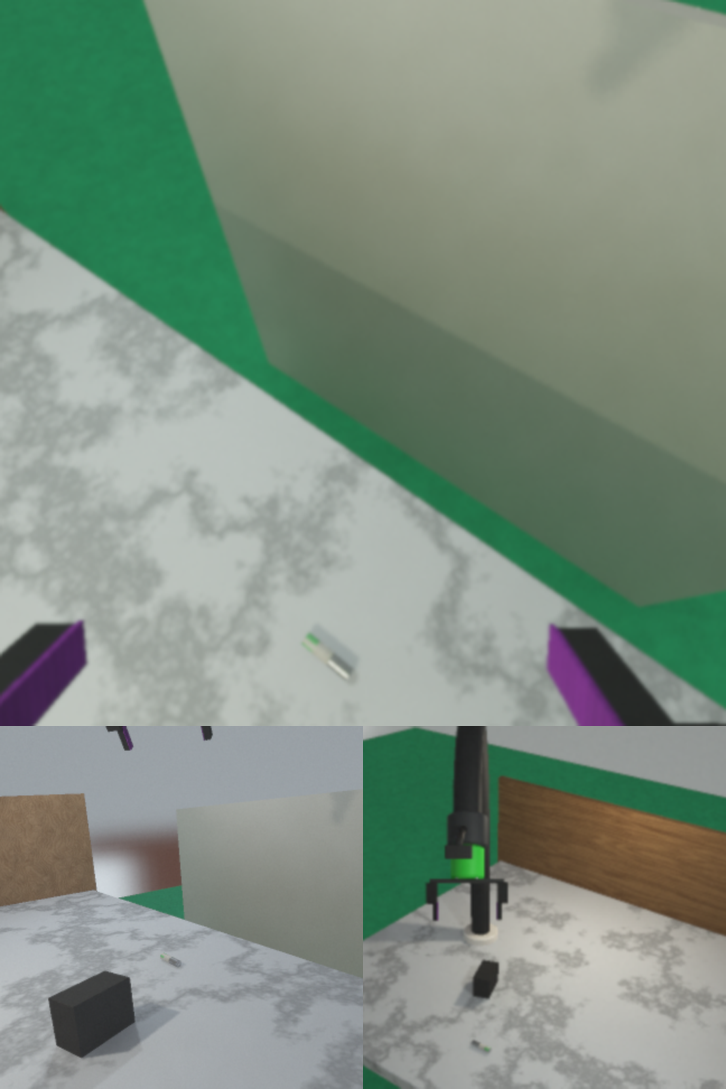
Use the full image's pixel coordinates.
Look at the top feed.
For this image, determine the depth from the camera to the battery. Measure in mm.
364 mm
